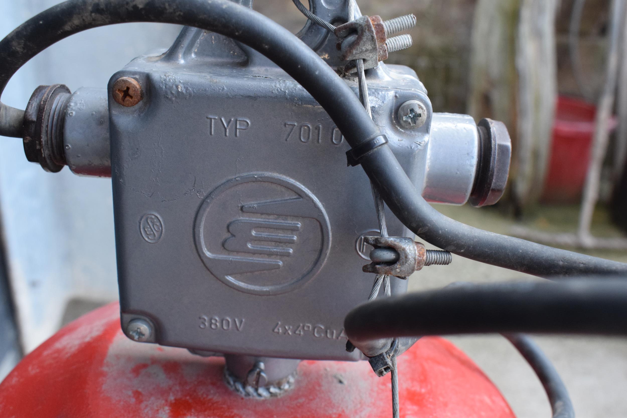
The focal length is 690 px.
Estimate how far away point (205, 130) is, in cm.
27.4
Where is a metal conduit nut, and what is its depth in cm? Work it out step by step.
Location: (46, 127)
Endpoints: (43, 168), (49, 86)
Size in pixels = sqrt((49 - 43)**2 + (168 - 86)**2) = 82 px
True size ~ 3.5 cm
Distance = focal length * true size / size in pixels = 690 * 3.5 / 82 = 29.5 cm
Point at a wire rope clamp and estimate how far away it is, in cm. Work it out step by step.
Location: (403, 260)
Endpoints: (371, 256), (425, 257)
Size in pixels = sqrt((425 - 371)**2 + (257 - 256)**2) = 54 px
True size ~ 2.1 cm
Distance = focal length * true size / size in pixels = 690 * 2.1 / 54 = 26.8 cm
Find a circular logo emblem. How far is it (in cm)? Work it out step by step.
Location: (262, 233)
Endpoints: (194, 224), (330, 243)
Size in pixels = sqrt((330 - 194)**2 + (243 - 224)**2) = 137 px
True size ~ 5.6 cm
Distance = focal length * true size / size in pixels = 690 * 5.6 / 137 = 28.2 cm
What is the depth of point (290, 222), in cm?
28.3
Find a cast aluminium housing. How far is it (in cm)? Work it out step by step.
Location: (253, 200)
Endpoints: (115, 219), (476, 166)
Size in pixels = sqrt((476 - 115)**2 + (219 - 166)**2) = 365 px
True size ~ 14.9 cm
Distance = focal length * true size / size in pixels = 690 * 14.9 / 365 = 28.2 cm
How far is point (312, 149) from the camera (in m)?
0.275
